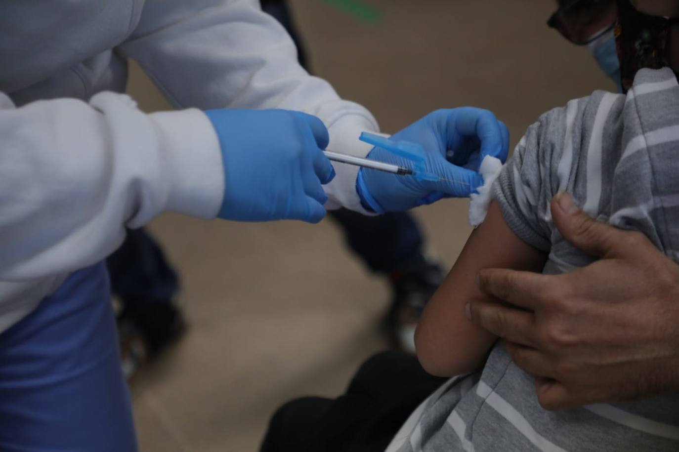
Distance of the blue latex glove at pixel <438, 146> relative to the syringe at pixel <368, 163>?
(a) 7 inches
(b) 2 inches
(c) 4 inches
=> c
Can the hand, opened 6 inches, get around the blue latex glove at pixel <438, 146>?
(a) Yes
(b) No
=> a
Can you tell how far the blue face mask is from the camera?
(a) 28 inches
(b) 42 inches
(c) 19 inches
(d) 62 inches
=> b
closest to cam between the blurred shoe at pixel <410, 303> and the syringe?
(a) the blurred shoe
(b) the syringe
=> b
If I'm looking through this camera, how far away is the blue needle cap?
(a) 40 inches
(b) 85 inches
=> a
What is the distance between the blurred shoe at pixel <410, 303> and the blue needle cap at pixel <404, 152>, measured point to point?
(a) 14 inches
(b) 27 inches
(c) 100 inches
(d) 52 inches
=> b
